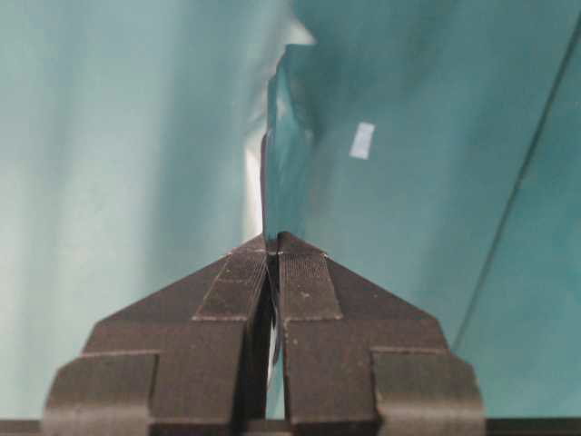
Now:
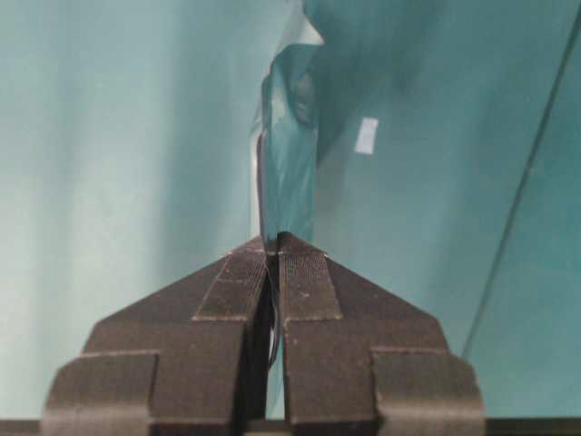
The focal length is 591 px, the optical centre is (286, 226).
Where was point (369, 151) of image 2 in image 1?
[364, 156]
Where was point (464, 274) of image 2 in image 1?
[453, 280]
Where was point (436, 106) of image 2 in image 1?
[430, 111]
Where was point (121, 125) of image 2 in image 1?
[114, 120]
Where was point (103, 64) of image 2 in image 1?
[98, 58]
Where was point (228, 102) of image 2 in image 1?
[222, 100]
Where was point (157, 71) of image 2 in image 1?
[152, 66]
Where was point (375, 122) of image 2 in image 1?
[371, 127]
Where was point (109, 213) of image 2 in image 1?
[99, 209]
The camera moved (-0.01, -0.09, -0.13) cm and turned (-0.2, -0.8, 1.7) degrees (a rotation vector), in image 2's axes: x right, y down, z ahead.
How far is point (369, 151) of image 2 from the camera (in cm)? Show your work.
Same point in image 1: (364, 156)
Lens distortion: small
With the camera's turn undone = (364, 156) rotated by (0.2, 0.8, -1.7) degrees = (370, 151)
Parallax in x = 370 - 369 = 1 px, too small to triangulate
Depth by eye ≈ 31.0 cm
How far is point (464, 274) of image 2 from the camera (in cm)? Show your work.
Same point in image 1: (453, 280)
Lens distortion: small
With the camera's turn undone = (453, 280) rotated by (0.2, 0.8, -1.7) degrees = (463, 273)
Parallax in x = 463 - 464 = -1 px, too small to triangulate
Depth by eye ≈ 34.3 cm
